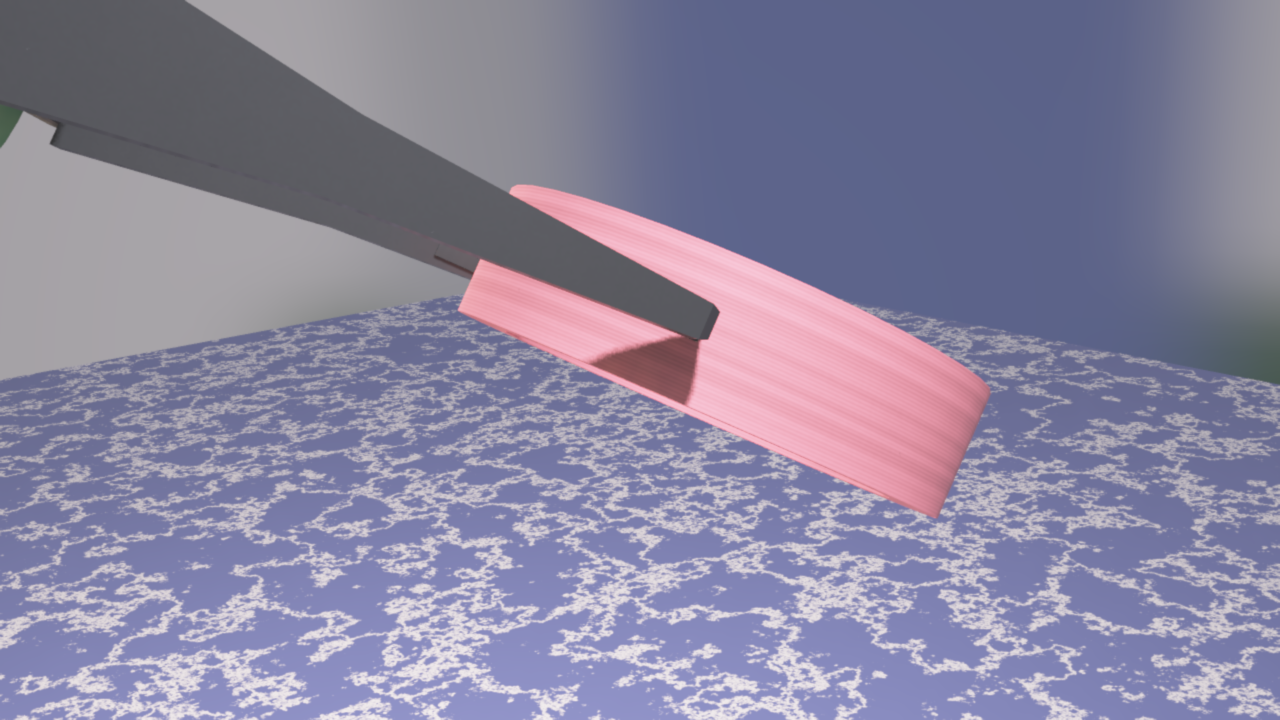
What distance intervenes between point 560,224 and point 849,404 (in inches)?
2.12

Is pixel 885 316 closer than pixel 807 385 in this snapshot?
No

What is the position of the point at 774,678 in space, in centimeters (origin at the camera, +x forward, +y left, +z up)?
(241.8, -22.8, -54.0)

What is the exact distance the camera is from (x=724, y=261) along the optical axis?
0.215 m

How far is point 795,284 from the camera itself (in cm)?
21.5

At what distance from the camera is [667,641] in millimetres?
2572

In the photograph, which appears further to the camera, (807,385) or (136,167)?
(136,167)

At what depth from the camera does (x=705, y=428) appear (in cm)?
379.7

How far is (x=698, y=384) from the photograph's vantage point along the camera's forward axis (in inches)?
8.43

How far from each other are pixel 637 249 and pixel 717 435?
3527mm

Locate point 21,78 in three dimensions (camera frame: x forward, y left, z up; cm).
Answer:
(18.0, 7.8, 3.6)

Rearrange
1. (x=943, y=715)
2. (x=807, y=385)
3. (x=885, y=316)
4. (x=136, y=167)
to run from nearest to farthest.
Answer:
(x=807, y=385) → (x=136, y=167) → (x=943, y=715) → (x=885, y=316)

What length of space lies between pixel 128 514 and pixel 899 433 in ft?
11.065

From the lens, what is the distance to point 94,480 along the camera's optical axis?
11.790 ft

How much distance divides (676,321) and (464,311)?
0.055 metres

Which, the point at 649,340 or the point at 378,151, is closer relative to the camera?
the point at 378,151

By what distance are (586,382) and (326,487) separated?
1.050m

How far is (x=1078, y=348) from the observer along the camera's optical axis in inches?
174.50

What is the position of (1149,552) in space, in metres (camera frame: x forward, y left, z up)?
(2.869, -1.025, -0.387)

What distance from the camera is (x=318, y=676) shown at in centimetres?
249.7

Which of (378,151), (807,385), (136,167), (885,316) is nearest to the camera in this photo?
(378,151)

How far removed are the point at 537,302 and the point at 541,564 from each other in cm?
275.7

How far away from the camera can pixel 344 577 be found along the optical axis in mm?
2921
